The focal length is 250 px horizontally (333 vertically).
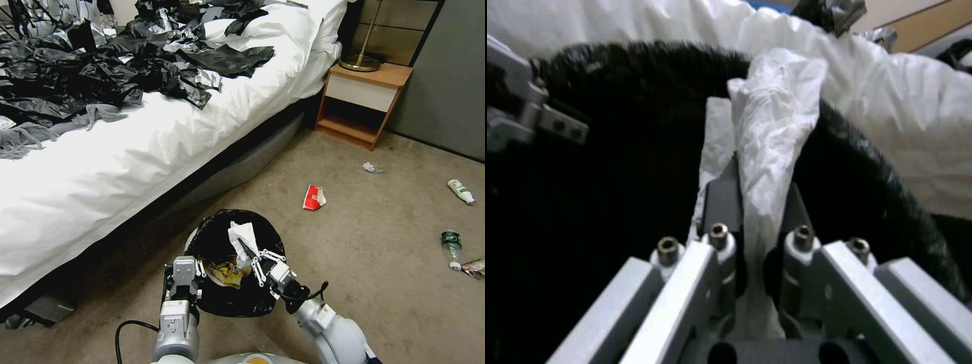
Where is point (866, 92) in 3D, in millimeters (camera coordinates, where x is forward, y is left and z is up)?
(356, -198, 98)

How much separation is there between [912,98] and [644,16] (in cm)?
38.1

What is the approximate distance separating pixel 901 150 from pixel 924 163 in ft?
0.204

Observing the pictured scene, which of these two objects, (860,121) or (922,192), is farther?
(922,192)

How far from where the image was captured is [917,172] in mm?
427

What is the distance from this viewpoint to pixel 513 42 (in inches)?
11.12

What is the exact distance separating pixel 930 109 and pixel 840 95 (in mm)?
143

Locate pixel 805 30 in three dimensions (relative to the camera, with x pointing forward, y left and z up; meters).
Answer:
(0.394, -0.121, 0.183)

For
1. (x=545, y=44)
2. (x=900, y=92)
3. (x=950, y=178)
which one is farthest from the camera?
(x=950, y=178)

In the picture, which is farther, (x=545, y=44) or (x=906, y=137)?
(x=906, y=137)

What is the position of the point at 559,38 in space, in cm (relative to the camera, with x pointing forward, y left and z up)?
(28.7, 20.0, 12.7)

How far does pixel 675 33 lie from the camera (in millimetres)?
299

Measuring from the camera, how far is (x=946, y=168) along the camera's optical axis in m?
0.434

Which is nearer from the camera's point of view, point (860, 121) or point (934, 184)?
point (860, 121)

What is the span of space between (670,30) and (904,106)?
0.341 meters

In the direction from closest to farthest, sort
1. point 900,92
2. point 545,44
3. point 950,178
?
point 545,44
point 900,92
point 950,178

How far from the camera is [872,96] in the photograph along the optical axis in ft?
1.158

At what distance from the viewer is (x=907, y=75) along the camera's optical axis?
1.143 feet

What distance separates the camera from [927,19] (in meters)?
1.612

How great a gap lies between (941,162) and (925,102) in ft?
0.373

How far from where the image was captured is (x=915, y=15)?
170.2cm

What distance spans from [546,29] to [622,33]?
0.274 feet

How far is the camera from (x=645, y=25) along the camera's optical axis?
11.58 inches
